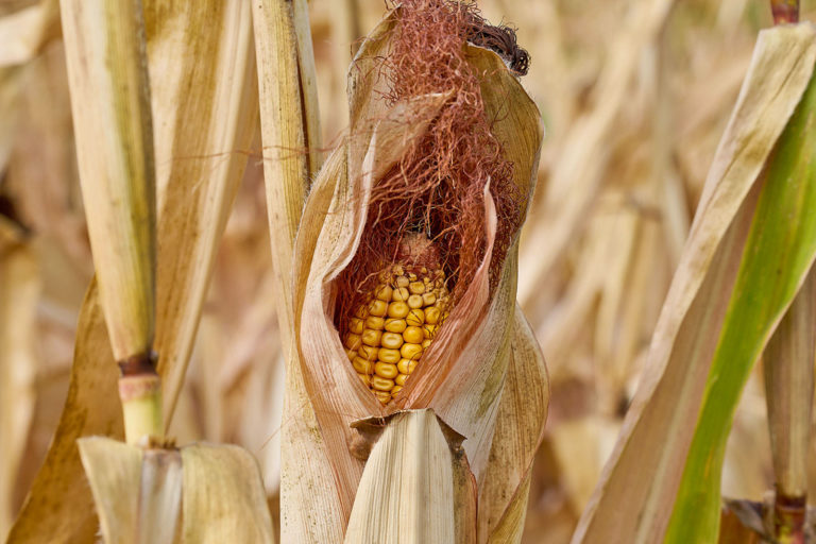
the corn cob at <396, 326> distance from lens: 46.4 cm
